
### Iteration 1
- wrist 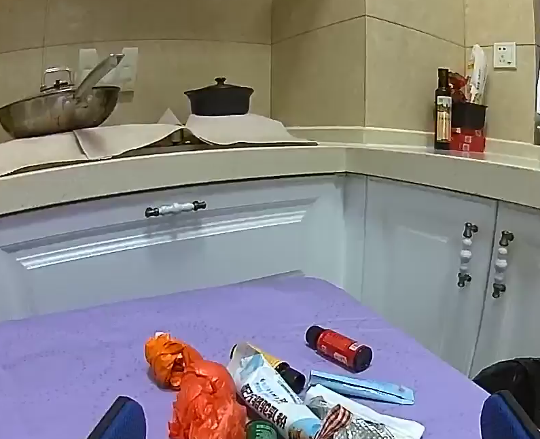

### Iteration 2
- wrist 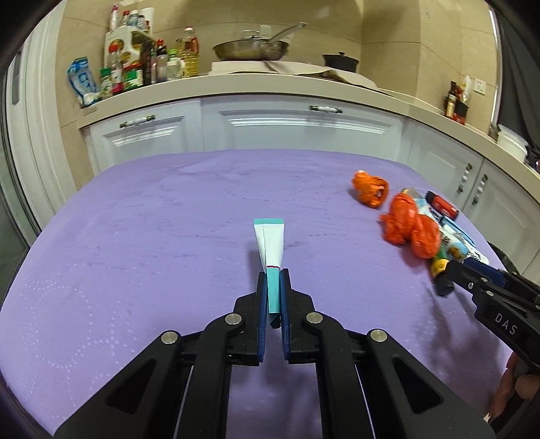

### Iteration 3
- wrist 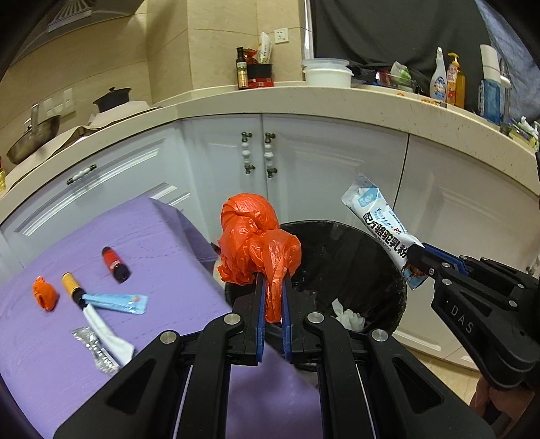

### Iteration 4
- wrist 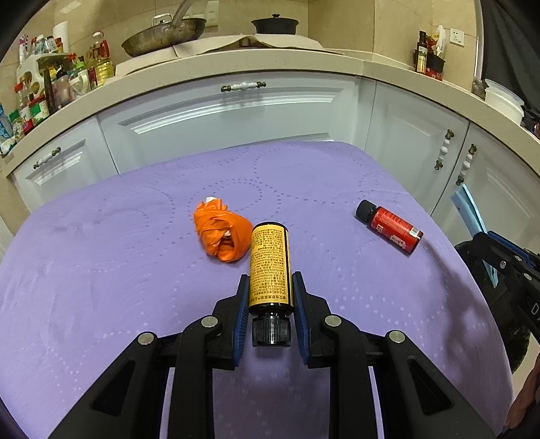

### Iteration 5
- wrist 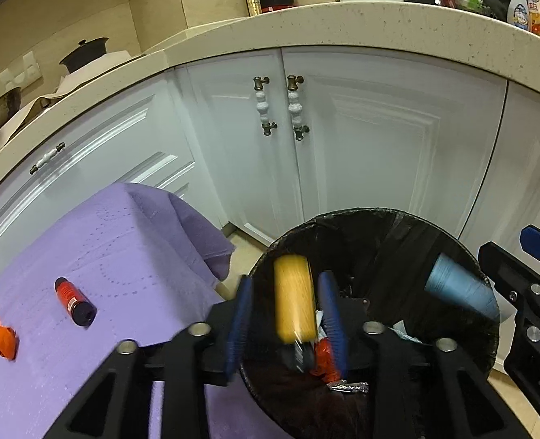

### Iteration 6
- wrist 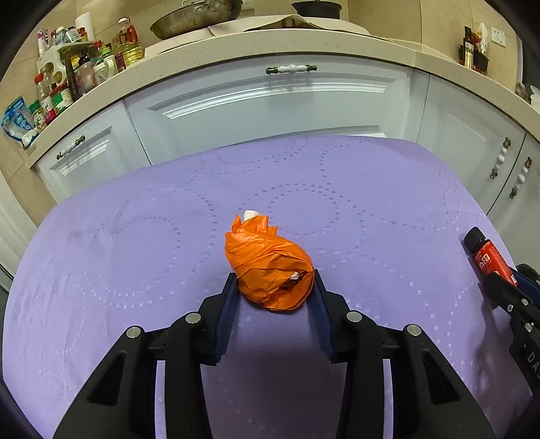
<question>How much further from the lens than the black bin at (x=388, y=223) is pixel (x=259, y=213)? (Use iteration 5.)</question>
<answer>roughly 48.5 cm</answer>
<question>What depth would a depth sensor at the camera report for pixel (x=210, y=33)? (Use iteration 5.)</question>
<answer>roughly 37.8 cm</answer>
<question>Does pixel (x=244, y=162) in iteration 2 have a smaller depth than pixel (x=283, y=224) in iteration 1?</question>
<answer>yes</answer>
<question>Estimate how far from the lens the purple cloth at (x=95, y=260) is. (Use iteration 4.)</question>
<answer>roughly 17.4 cm</answer>
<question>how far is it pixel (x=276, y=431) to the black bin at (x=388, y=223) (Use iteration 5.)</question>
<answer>roughly 26.2 cm</answer>
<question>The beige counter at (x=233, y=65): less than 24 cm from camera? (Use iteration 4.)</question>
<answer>no</answer>
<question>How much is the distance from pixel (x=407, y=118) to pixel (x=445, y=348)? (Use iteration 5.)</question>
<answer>roughly 31.3 cm</answer>
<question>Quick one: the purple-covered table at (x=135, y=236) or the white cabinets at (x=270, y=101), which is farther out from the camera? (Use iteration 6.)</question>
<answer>the white cabinets</answer>
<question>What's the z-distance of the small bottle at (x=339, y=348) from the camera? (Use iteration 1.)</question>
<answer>roughly 36.2 cm</answer>
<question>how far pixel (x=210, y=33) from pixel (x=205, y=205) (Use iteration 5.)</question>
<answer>roughly 61.1 cm</answer>
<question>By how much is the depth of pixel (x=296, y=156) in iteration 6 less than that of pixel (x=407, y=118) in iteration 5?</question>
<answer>5.3 cm</answer>
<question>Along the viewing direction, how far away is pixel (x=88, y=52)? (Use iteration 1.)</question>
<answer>roughly 104.8 cm</answer>
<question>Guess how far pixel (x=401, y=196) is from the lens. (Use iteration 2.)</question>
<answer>roughly 21.6 cm</answer>
